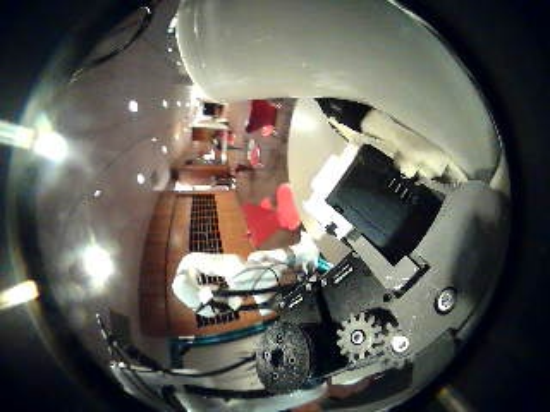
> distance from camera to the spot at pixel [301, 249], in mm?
590 mm
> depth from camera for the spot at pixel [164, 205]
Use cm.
351.2 cm
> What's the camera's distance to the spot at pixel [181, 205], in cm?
375.9 cm
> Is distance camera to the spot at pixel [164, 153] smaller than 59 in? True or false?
false
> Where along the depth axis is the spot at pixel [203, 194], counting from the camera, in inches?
172.4 in
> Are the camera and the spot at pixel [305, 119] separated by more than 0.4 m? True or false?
true
